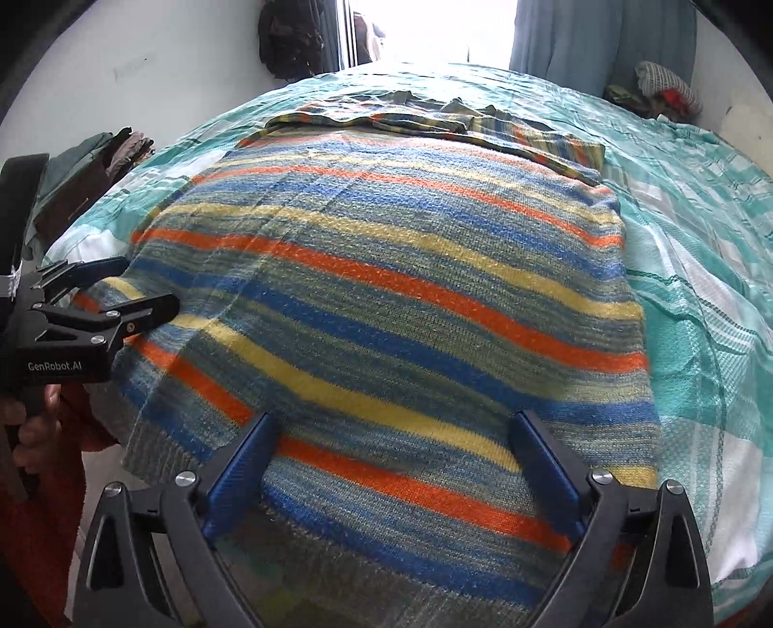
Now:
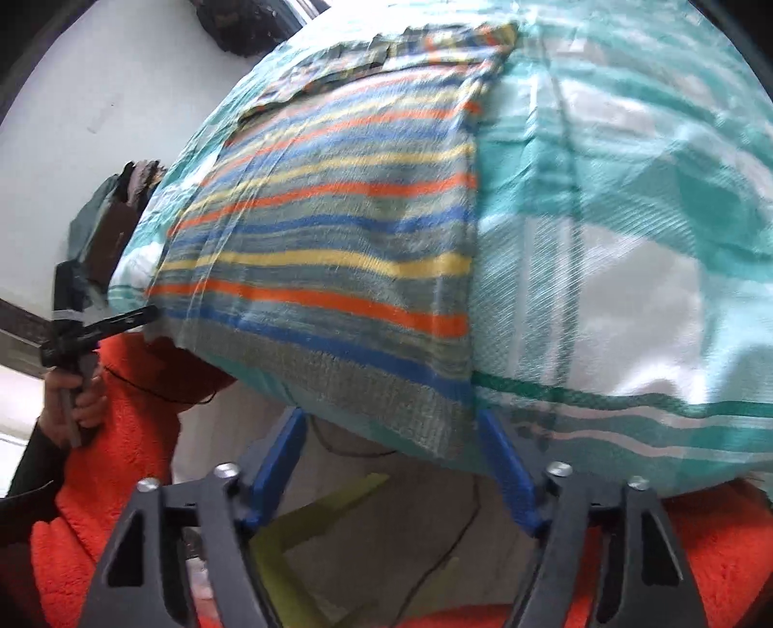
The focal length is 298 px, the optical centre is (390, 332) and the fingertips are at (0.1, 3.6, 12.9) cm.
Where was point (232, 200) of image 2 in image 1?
[246, 227]
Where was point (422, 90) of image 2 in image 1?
[549, 189]
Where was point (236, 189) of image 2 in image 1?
[253, 211]
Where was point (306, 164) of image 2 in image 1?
[400, 227]
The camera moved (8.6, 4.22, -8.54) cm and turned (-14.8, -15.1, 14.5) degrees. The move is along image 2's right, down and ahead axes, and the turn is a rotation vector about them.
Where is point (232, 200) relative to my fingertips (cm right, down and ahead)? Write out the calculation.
Same point in image 1: (246, 227)
Lens distortion: too large to triangulate
Depth: about 23.5 cm
Right of the camera: about -15.1 cm
Down from the camera: about -12.6 cm
From the fingertips = (right, down, depth) - fingertips = (-15.1, -12.6, 23.5) - (0.1, 3.6, 12.9) = (-15.2, -16.2, 10.6) cm
Between the fingers? no
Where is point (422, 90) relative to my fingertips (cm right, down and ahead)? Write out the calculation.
Same point in image 1: (549, 189)
Lens distortion: too large to triangulate
Depth: about 18.8 cm
Right of the camera: about 2.7 cm
Down from the camera: about -20.4 cm
From the fingertips = (right, down, depth) - fingertips = (2.7, -20.4, 18.8) - (0.1, 3.6, 12.9) = (2.6, -24.0, 5.9) cm
Between the fingers? no
